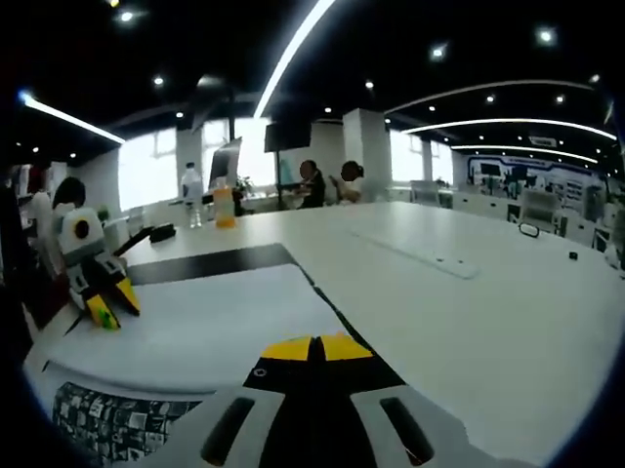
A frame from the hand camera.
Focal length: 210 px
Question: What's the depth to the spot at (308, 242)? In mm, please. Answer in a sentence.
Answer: The spot at (308, 242) lies at roughly 386 millimeters from the camera.

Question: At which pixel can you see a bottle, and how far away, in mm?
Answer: (226, 208), 576 millimeters

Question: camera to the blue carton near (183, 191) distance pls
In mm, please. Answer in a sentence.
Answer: I don't see a blue carton.

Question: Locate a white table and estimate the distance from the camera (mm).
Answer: (469, 302), 154 millimeters

